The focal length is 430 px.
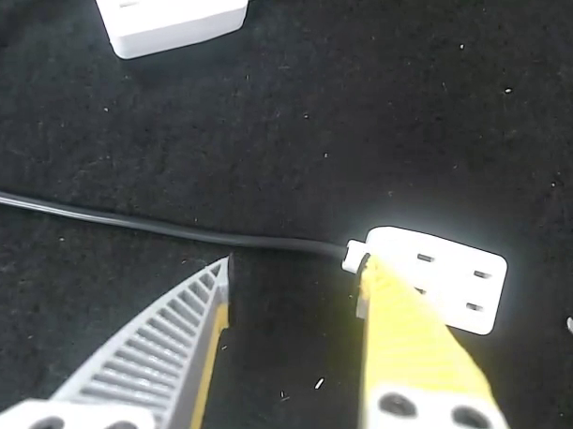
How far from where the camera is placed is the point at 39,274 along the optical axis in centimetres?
14.7

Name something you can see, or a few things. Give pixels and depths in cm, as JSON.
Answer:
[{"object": "outlet socket", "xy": [446, 277], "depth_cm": 15.5}]

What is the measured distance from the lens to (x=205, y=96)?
16.5 cm

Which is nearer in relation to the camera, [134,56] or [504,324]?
[134,56]

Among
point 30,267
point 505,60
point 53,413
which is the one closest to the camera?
point 53,413

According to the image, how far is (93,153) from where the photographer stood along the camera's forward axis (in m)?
0.155

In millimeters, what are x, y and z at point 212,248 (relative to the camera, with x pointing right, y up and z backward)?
(-28, -13, -160)

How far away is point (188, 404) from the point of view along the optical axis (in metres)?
0.086

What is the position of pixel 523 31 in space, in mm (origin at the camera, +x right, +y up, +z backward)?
(109, 84, -198)

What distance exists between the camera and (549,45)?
20.0 centimetres

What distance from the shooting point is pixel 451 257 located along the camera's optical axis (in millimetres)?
156

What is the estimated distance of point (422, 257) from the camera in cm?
15.6

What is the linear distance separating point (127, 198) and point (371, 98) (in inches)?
4.18

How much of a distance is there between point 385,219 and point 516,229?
6.0cm

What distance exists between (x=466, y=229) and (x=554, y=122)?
0.068 metres

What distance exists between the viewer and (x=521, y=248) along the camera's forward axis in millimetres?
186

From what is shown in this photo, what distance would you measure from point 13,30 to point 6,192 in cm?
6.1
